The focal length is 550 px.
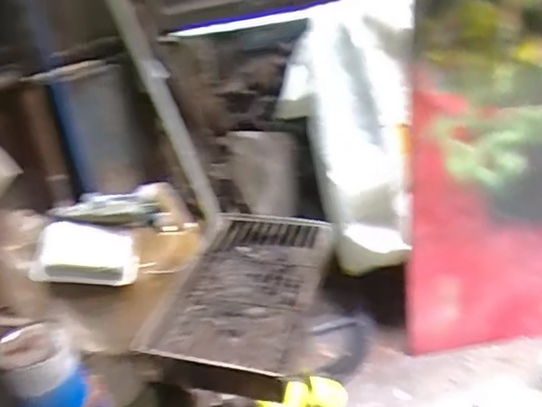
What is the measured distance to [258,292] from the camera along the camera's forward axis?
1379 millimetres

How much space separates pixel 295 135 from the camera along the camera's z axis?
2256 mm

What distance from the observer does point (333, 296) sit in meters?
2.44

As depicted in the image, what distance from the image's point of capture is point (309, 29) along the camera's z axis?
6.079 ft

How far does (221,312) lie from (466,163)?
0.96 meters

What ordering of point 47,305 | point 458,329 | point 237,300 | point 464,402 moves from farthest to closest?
point 458,329, point 464,402, point 47,305, point 237,300

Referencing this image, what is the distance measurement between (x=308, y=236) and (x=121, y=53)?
76.8 cm

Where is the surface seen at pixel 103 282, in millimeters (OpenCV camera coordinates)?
(-465, 220, 1504)

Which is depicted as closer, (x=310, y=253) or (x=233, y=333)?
(x=233, y=333)

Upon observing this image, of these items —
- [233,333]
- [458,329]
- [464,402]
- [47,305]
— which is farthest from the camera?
[458,329]

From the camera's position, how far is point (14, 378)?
128.1 cm

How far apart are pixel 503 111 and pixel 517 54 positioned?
181mm

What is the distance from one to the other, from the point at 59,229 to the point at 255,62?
91.1 centimetres

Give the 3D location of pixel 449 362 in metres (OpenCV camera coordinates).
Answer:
(0.627, 0.558, 1.982)

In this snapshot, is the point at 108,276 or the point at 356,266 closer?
the point at 108,276

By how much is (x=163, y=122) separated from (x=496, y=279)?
126.5 centimetres

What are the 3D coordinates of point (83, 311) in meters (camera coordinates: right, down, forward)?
(-0.536, 0.307, 1.547)

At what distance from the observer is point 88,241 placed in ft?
5.19

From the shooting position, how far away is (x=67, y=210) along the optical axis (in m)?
1.58

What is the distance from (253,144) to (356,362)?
923 millimetres

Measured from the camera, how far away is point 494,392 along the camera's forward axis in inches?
72.71

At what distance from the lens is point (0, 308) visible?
1.26 metres

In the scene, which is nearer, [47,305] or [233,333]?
[233,333]
